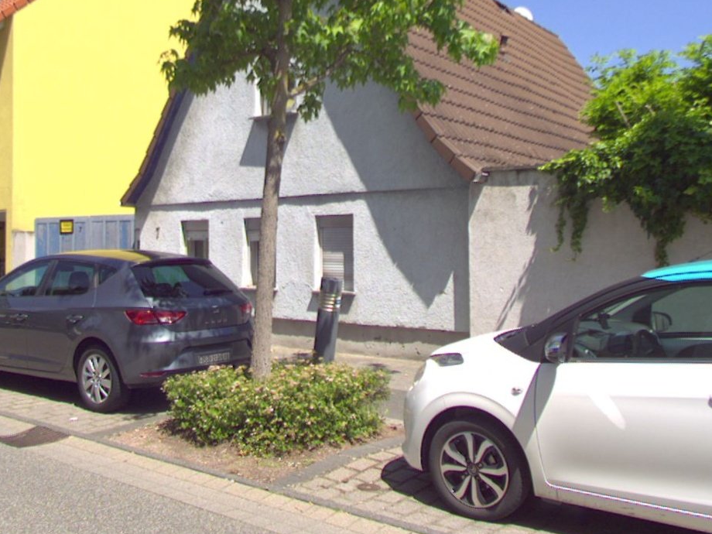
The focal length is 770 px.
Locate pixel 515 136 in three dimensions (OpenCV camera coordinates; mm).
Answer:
(2304, -1874, 11641)

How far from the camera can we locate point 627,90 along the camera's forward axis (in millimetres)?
10050

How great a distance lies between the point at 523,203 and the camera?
8940mm

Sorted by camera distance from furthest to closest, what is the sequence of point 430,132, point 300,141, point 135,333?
point 300,141 > point 430,132 > point 135,333

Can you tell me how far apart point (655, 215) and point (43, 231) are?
11145 millimetres

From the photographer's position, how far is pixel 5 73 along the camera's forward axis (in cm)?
1464

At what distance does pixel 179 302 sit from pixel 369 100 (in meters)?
4.47

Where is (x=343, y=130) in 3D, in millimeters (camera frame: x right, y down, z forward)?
(-187, -1781, 10343)

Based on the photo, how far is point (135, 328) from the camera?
6650 mm

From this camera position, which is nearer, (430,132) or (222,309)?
(222,309)

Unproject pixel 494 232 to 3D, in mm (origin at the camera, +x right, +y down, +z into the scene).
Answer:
(1560, -390, 9142)

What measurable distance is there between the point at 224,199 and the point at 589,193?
555cm

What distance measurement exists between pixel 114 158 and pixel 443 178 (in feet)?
31.6

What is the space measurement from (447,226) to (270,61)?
3.33 metres

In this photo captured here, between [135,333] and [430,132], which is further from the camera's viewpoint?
[430,132]

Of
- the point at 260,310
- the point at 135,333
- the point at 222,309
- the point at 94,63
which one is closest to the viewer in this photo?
the point at 260,310

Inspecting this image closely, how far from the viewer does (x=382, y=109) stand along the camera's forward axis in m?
10.00

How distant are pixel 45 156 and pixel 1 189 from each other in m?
1.10

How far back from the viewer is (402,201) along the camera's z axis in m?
9.93

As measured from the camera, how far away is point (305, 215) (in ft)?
35.5

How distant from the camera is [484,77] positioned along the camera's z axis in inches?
486

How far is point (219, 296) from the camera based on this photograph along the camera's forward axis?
7.10 m

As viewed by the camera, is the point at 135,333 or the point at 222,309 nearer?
the point at 135,333
